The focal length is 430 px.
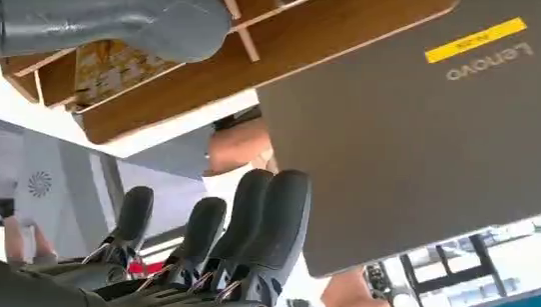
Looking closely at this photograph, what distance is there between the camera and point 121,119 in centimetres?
23.3

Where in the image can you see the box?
(321, 21)

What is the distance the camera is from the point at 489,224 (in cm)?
31.7

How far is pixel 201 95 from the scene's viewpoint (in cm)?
22.7

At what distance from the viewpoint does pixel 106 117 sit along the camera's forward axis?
0.234 m

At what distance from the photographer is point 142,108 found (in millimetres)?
232
